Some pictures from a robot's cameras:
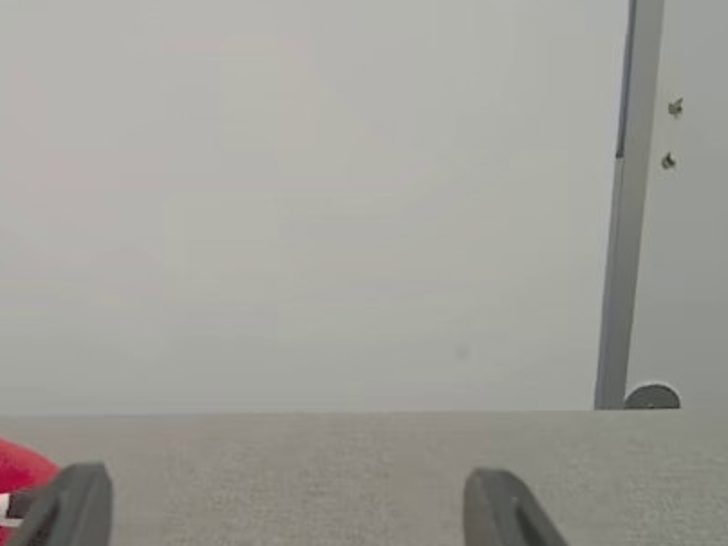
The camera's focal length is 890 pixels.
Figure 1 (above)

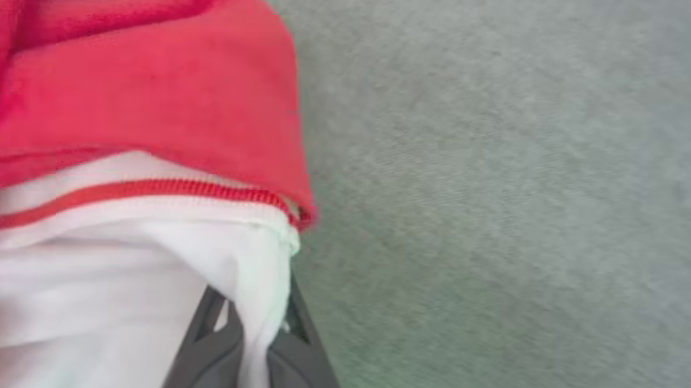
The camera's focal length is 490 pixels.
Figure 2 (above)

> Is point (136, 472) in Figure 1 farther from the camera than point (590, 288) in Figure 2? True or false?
True.
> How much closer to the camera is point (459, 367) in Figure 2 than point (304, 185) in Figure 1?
492 millimeters.
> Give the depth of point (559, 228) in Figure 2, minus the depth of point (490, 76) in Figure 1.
-451 millimeters.
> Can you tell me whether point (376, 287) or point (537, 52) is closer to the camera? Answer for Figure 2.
Point (376, 287).
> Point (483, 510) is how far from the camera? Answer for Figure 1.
About 98 millimeters.
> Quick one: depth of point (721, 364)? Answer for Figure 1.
About 736 millimeters.
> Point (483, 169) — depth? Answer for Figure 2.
About 163 millimeters.
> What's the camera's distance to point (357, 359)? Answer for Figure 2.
About 144 millimeters.
